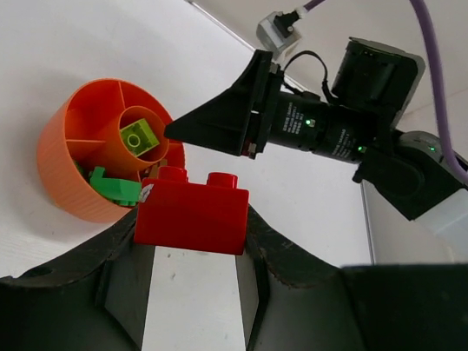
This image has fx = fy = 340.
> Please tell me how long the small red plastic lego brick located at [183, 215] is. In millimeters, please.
Around 34 millimeters, longest side.
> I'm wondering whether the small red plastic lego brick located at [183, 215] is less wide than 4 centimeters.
Yes.
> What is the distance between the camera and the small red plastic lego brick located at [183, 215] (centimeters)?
10.4 centimeters, roughly.
